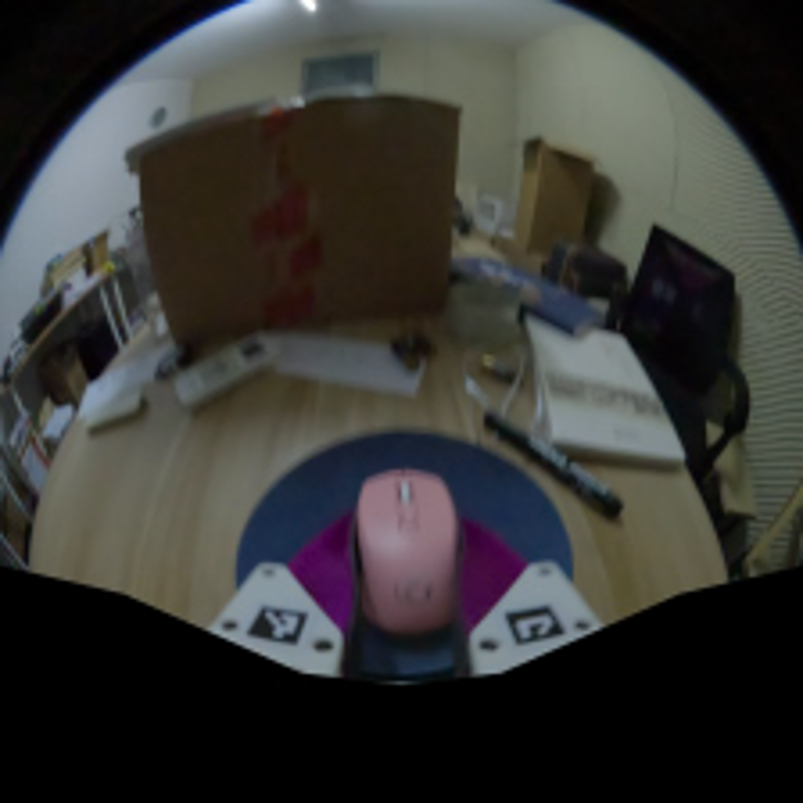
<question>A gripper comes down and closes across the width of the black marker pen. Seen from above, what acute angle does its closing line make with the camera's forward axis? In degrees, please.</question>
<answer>about 48°</answer>
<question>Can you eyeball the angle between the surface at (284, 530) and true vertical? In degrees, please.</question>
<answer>about 89°</answer>
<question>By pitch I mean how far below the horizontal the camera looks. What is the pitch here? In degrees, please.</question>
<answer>about 42°</answer>
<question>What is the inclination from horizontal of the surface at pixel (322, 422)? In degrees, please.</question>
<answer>about 0°</answer>
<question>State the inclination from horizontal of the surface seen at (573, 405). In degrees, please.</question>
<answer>about 1°</answer>
